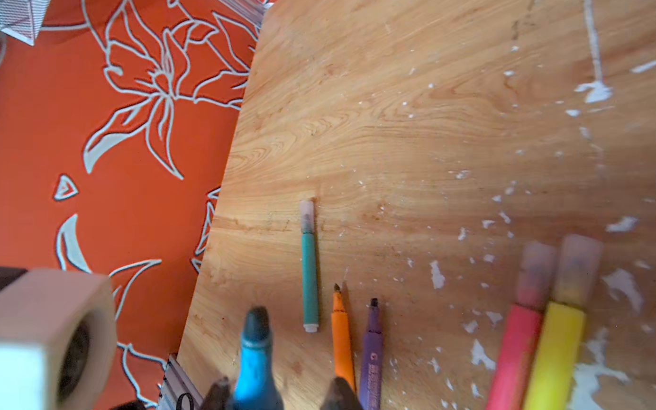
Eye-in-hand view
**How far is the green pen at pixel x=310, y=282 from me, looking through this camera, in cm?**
33.6cm

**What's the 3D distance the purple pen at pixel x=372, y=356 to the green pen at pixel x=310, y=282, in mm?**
102mm

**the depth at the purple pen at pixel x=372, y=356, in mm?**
256mm

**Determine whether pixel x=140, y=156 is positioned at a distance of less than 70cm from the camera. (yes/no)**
yes

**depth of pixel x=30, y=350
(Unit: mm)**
53mm

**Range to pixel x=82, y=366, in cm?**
7.3cm

